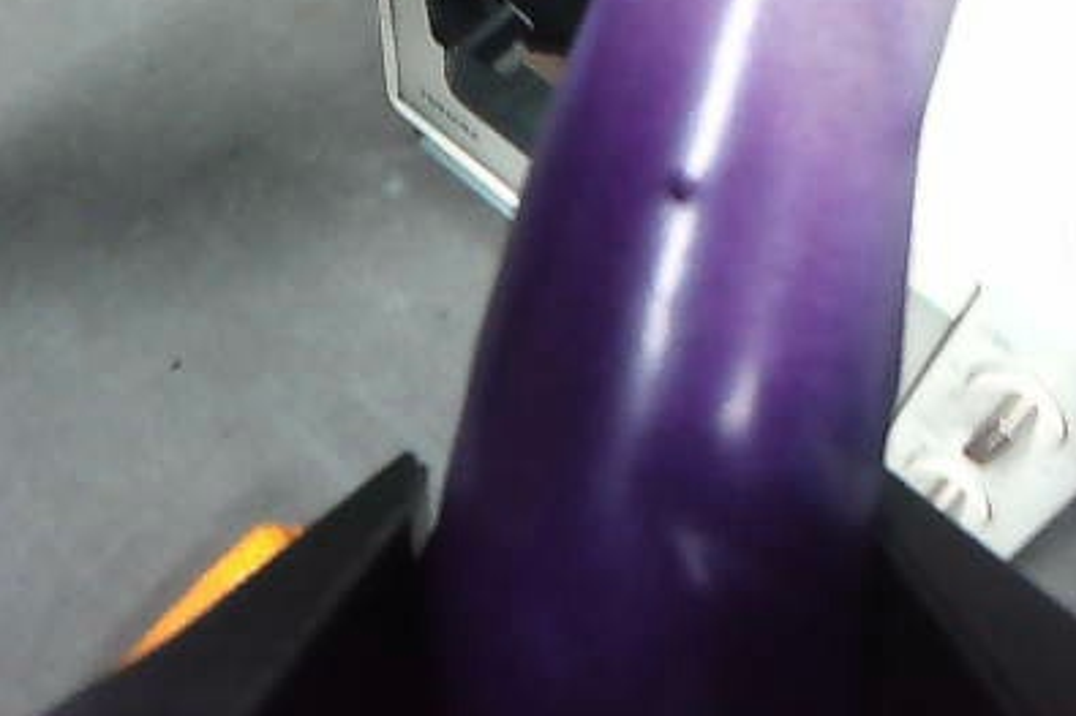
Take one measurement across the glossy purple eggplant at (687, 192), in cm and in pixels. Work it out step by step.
Real span ≈ 3.4 cm
Endpoints: (535, 169), (912, 227)
Span in the image = √((912 − 535)² + (227 − 169)²) = 381 px
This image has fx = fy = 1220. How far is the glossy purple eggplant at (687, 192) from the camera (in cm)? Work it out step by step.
Distance from the camera = focal length × real span ÷ span in the image = 1220 × 3.4 ÷ 381 = 10.9 cm
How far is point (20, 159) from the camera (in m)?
0.610
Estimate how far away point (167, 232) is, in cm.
59.6
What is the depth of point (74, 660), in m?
0.481
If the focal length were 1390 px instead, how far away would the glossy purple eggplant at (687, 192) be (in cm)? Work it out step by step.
Distance from the camera = focal length × real span ÷ span in the image = 1390 × 3.4 ÷ 381 = 12.4 cm
